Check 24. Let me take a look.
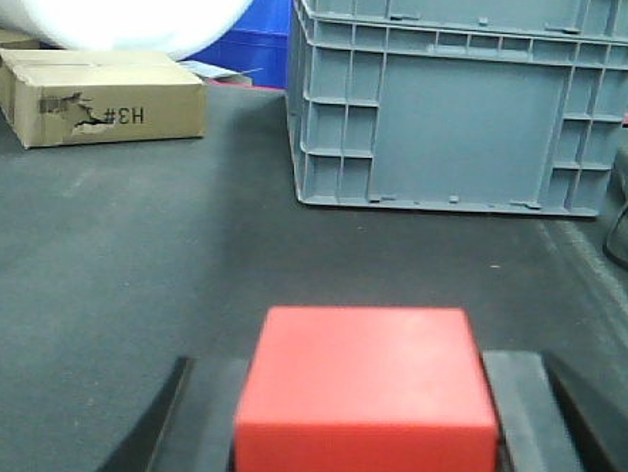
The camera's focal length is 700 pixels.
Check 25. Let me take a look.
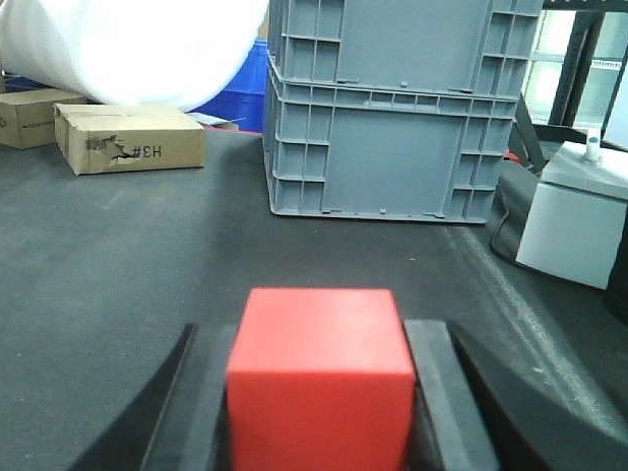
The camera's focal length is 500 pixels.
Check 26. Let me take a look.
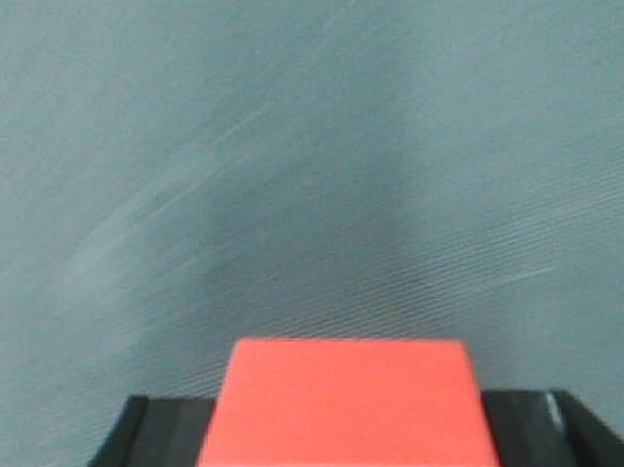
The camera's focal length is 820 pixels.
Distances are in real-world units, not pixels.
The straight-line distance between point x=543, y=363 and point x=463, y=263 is 0.033 m.
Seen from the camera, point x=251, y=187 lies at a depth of 0.230 m.
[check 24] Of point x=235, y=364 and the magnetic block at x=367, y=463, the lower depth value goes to the magnetic block at x=367, y=463.
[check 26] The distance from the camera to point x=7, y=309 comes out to 0.234 m.
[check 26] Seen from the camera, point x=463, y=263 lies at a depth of 0.219 m.
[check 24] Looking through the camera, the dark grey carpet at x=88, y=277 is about 0.668 m away.
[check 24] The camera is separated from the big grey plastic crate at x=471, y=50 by 0.782 m.
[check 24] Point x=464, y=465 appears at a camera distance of 0.088 m.
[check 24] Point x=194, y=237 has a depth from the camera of 0.762 m.
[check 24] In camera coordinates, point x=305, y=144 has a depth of 0.832 m.
